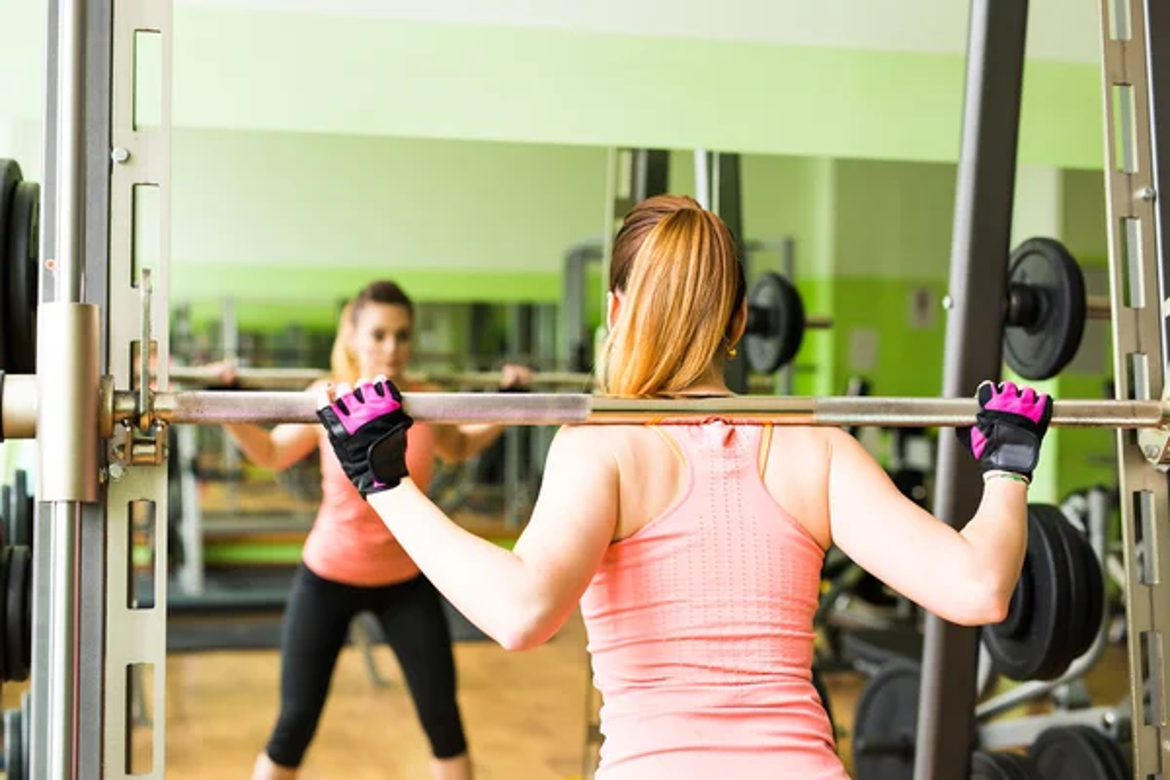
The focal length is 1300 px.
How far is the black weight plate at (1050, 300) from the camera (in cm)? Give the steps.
Opposite edges: (1049, 237), (1039, 381)
Physical span ≈ 29.2 cm
Apparent span = sqrt((1049 - 1039)^2 + (381 - 237)^2) = 144 px
Distance = focal length * physical span / apparent span = 1300 * 29.2 / 144 = 263.6 cm
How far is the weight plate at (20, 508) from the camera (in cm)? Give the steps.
Opposite edges: (22, 469), (21, 545)
Physical span ≈ 16.7 cm
Apparent span = sqrt((22 - 21)^2 + (545 - 469)^2) = 76 px
Distance = focal length * physical span / apparent span = 1300 * 16.7 / 76 = 285.7 cm
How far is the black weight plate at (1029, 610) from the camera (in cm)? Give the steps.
Opposite edges: (1042, 503), (1019, 681)
Physical span ≈ 34.6 cm
Apparent span = sqrt((1042 - 1019)^2 + (681 - 503)^2) = 179 px
Distance = focal length * physical span / apparent span = 1300 * 34.6 / 179 = 251.3 cm
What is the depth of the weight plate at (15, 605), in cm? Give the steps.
Opposite edges: (15, 546), (15, 681)
Physical span ≈ 21.2 cm
Apparent span = 681 - 546 = 135 px
Distance = focal length * physical span / apparent span = 1300 * 21.2 / 135 = 204.1 cm
